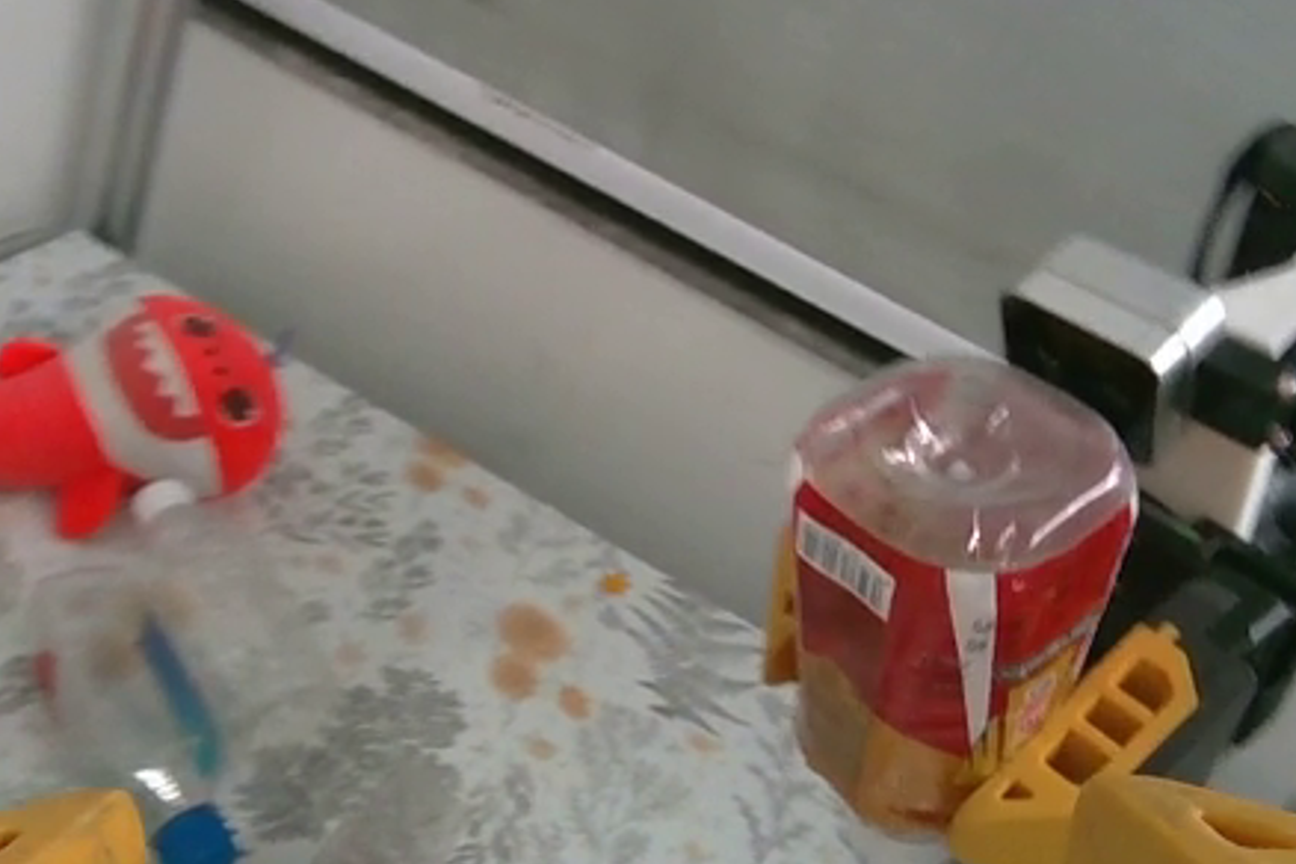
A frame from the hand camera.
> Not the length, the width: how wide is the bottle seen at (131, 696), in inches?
Roughly 2.6 inches
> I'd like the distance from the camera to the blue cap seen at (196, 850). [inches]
Roughly 18.8 inches
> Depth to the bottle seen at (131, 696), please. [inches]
Roughly 20.4 inches
